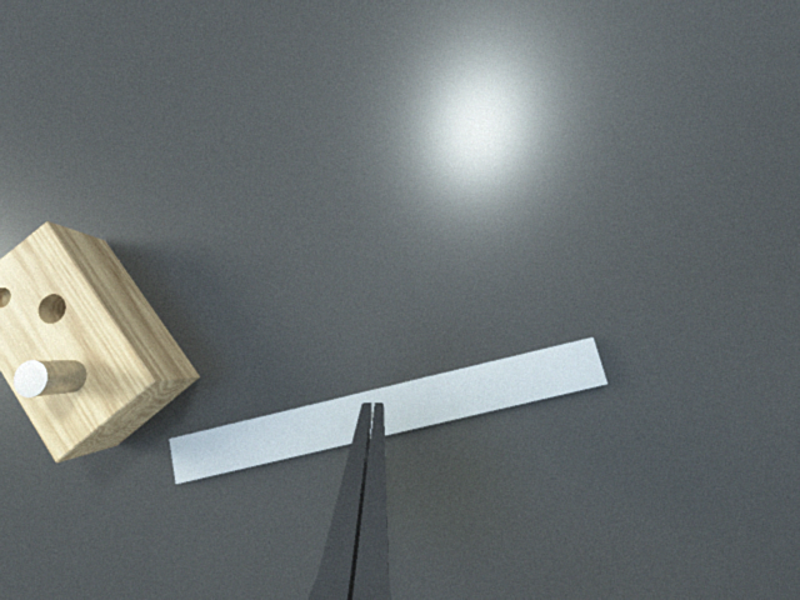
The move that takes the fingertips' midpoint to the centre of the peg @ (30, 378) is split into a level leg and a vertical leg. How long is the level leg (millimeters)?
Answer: 114 mm.
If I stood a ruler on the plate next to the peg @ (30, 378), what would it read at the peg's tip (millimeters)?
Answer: 15 mm.
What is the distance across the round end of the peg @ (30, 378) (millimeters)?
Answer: 12 mm.
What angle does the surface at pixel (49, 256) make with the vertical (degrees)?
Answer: 90°.
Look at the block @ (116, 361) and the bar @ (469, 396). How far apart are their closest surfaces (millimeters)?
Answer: 14 mm.
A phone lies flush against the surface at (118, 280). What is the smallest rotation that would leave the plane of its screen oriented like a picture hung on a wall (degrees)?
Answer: 0°.
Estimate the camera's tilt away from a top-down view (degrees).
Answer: 9°.
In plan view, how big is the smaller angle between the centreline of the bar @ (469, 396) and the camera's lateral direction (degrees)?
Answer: 14°.
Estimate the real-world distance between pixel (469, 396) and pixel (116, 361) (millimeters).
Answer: 132 mm.
